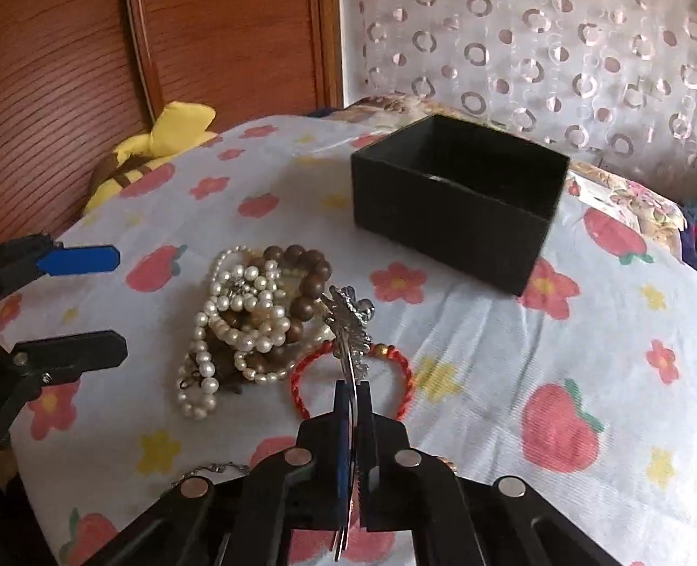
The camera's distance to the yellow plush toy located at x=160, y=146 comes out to 57.8 cm.
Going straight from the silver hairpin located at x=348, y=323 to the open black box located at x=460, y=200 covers 9.6 cm.
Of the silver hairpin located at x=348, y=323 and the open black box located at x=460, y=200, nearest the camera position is the silver hairpin.
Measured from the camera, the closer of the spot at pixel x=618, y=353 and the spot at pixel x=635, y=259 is the spot at pixel x=618, y=353.
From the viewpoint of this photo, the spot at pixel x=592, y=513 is 9.2 cm away.
